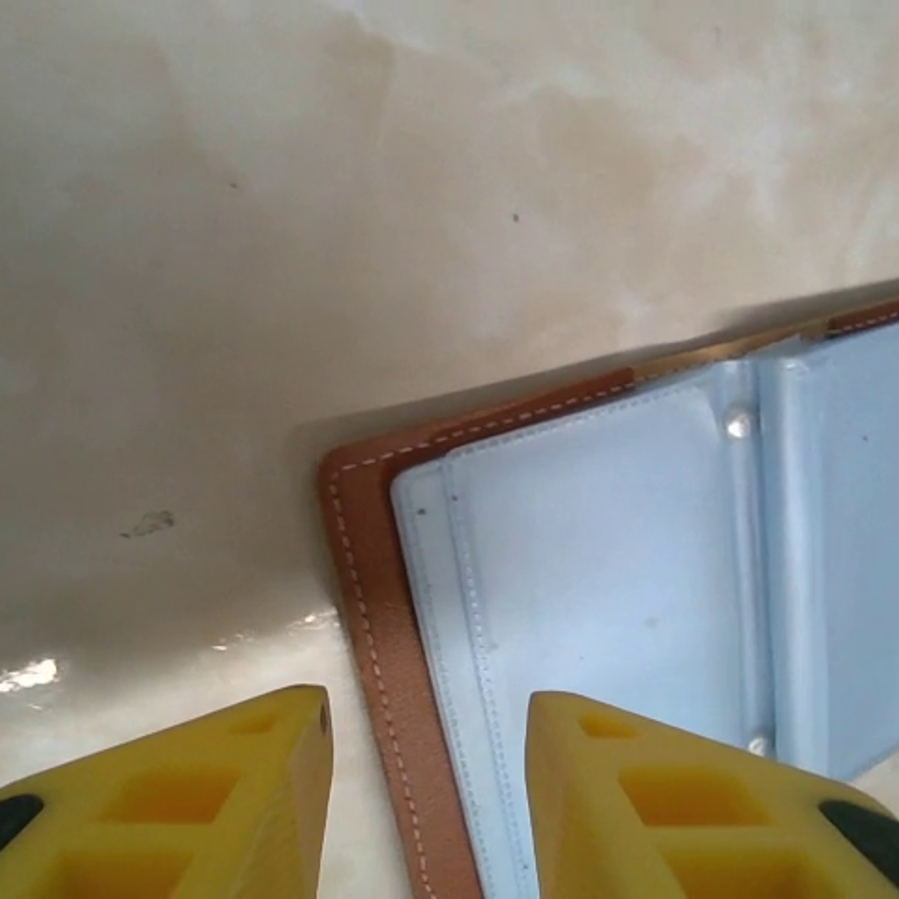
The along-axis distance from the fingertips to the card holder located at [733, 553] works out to 1.7 inches.
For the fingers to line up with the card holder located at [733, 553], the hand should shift 2.2 inches right.
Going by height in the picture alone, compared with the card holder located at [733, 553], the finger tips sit lower.
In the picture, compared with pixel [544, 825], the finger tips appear higher.
